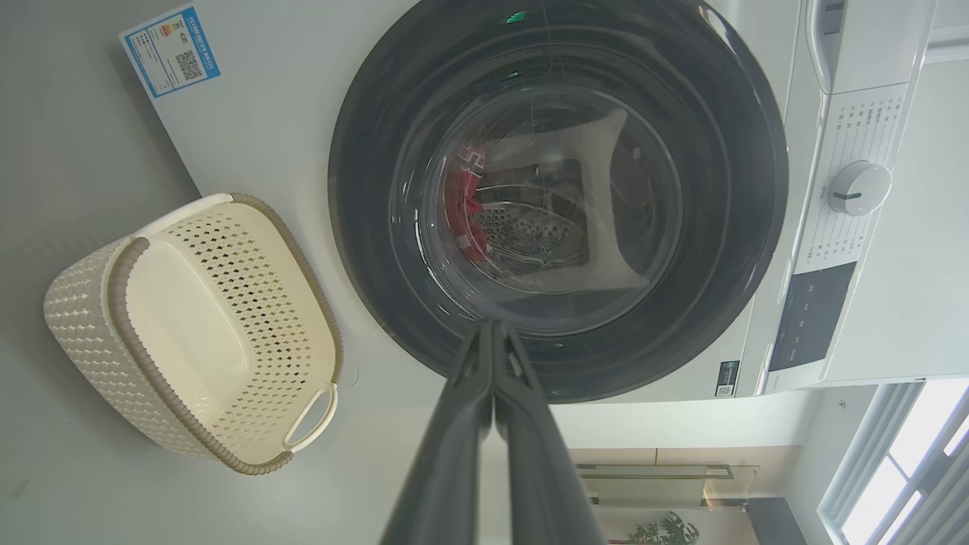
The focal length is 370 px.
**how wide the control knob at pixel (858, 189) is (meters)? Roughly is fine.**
I'd say 0.05 meters.

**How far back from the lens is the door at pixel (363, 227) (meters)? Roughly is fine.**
I'd estimate 0.40 meters.

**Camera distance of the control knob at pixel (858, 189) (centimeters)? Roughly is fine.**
Somewhere near 34 centimeters.

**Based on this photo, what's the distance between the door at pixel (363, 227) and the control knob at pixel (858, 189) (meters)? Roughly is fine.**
About 0.49 meters apart.

